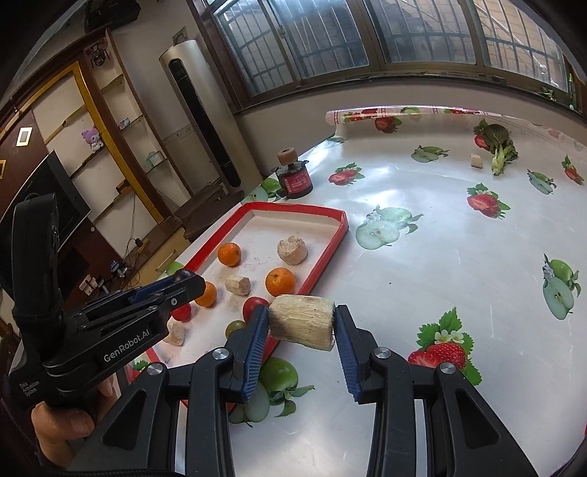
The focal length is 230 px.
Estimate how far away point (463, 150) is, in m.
0.361
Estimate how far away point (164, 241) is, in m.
1.553
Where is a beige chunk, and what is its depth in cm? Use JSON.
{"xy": [298, 318], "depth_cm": 11.6}
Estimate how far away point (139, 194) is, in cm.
157.5
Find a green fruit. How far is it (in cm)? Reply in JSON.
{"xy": [278, 375], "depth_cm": 19.8}
